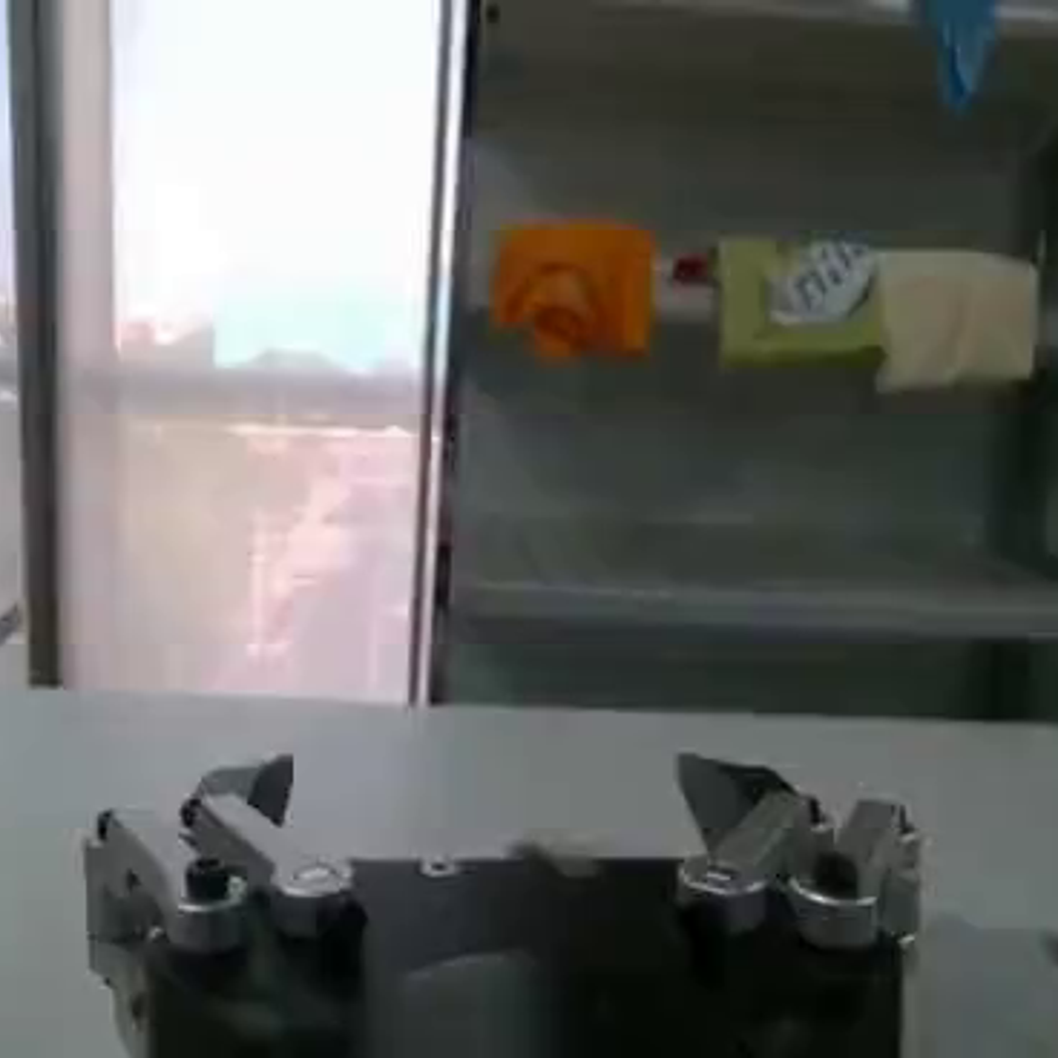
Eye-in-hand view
The estimated width of the fabric located at x=576, y=268 is 18 cm.
Along the camera's viewing axis, the fabric located at x=576, y=268 is 107 cm out.
